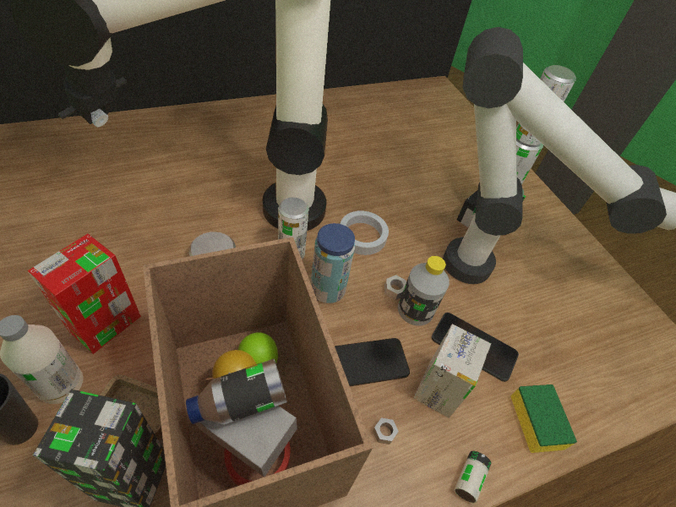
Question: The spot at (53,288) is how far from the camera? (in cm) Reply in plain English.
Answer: 61.1 centimeters or so.

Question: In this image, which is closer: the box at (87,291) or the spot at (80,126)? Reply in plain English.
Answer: The box at (87,291), by the look of it.

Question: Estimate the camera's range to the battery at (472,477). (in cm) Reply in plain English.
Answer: 64.8 centimeters from the camera.

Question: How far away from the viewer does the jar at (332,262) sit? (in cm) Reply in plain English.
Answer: Its depth is about 74.6 centimeters.

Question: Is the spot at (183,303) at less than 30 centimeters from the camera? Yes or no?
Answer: No.

